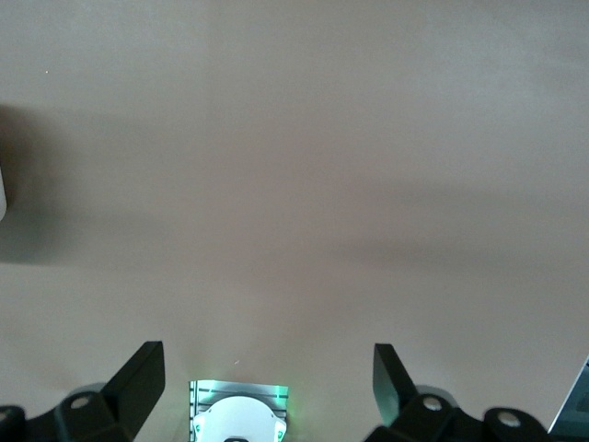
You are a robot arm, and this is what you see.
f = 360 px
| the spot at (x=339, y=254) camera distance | 61 cm |
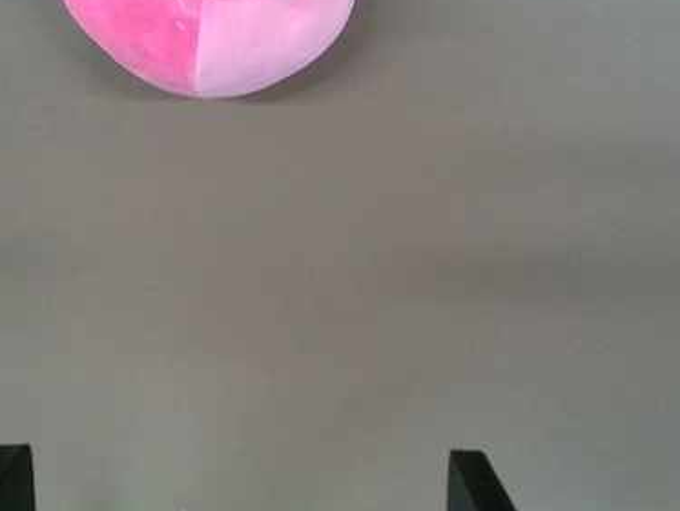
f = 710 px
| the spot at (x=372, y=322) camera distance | 61 cm |
